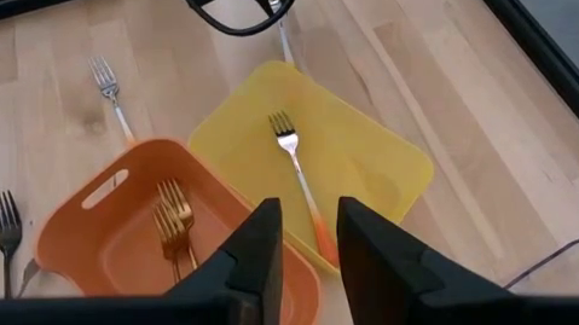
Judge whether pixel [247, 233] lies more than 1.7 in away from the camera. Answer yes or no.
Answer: yes
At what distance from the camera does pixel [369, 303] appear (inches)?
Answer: 3.2
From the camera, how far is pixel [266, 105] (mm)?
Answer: 426
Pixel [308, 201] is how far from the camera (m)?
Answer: 0.381
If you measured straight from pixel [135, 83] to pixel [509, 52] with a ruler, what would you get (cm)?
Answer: 43.4
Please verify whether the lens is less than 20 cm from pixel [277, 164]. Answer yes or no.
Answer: no
